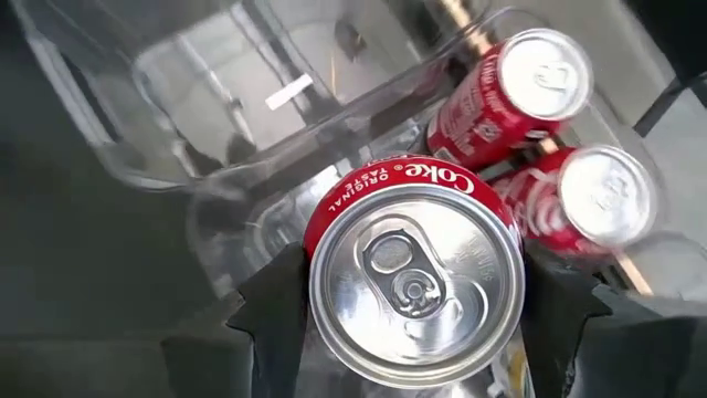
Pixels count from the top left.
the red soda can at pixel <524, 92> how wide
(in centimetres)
5.6 centimetres.
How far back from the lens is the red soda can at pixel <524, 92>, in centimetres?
19.6 centimetres.
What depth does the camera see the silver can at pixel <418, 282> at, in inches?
3.6 inches.
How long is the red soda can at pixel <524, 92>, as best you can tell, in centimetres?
12.3 centimetres.
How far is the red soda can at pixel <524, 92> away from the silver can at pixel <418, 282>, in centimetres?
15.2 centimetres.
